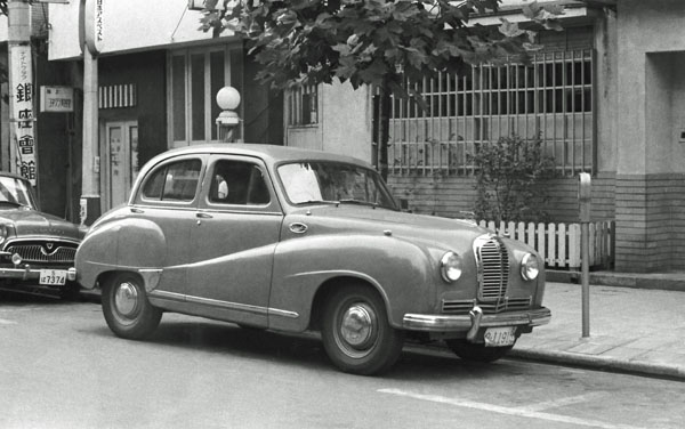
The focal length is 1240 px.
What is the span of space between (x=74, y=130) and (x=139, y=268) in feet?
55.1

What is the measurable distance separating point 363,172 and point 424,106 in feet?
7.38

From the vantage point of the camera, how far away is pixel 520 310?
9.97 metres

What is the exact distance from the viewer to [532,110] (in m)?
17.4

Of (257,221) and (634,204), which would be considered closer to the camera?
(257,221)

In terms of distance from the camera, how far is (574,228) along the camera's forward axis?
53.0ft

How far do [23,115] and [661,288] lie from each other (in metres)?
9.68

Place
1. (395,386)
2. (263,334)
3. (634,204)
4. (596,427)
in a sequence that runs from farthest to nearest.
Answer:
(634,204) > (263,334) > (395,386) > (596,427)

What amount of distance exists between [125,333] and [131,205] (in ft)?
3.92

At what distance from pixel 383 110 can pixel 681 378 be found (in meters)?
5.01

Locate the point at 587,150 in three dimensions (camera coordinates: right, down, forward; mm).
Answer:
(3328, -877, 16875)

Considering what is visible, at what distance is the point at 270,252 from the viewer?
404 inches

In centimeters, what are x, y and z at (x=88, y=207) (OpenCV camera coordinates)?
(-353, -10, 1728)

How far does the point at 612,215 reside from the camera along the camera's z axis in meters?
16.7

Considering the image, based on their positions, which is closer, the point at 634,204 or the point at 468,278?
the point at 468,278

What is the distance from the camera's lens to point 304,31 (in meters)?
12.3

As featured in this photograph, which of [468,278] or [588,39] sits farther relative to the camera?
[588,39]

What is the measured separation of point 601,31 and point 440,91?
2.79 metres

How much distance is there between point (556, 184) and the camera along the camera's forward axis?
56.1 feet

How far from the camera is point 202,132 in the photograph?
2361cm

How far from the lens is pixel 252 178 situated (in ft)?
35.2

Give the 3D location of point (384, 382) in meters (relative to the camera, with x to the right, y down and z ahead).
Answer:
(0.32, 1.27, 9.39)

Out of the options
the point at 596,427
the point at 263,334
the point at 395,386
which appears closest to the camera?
the point at 596,427
